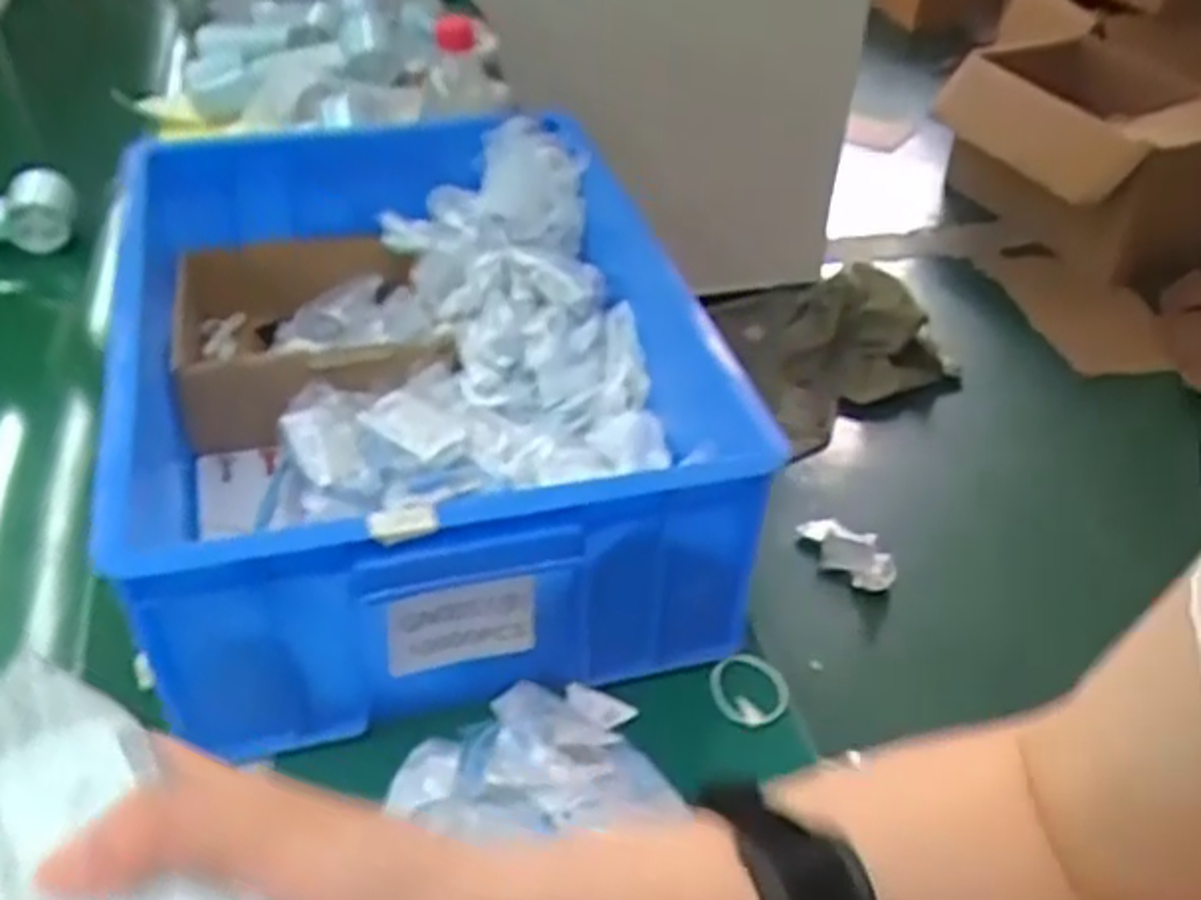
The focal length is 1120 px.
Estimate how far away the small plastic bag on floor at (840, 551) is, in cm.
181.3
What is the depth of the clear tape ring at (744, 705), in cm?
66.6
